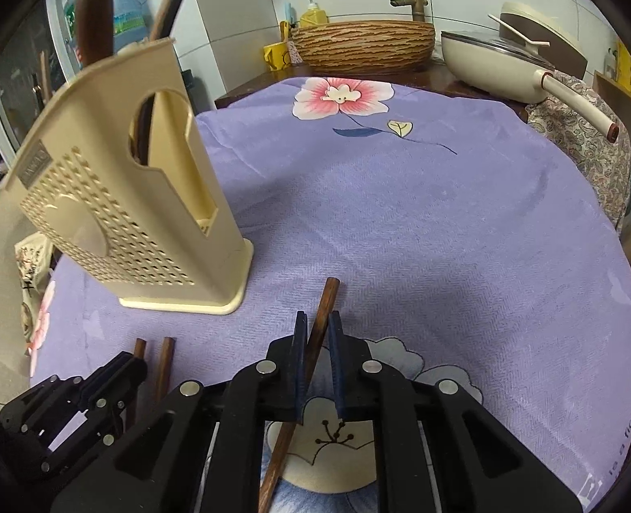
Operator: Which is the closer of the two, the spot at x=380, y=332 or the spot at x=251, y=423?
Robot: spot at x=251, y=423
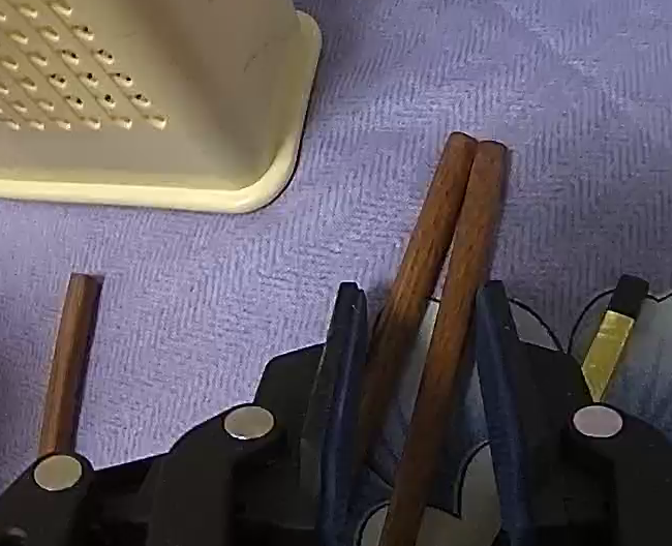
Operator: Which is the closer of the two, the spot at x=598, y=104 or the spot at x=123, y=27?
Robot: spot at x=123, y=27
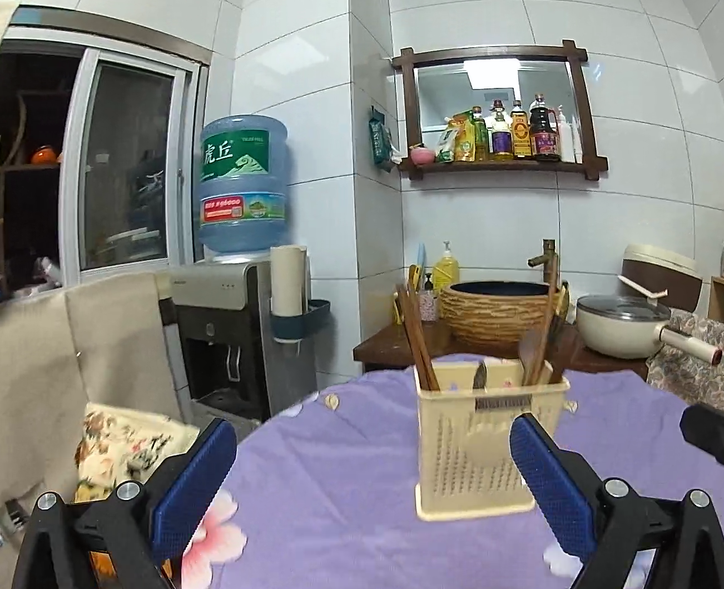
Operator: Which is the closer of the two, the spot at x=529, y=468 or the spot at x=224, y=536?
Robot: spot at x=529, y=468
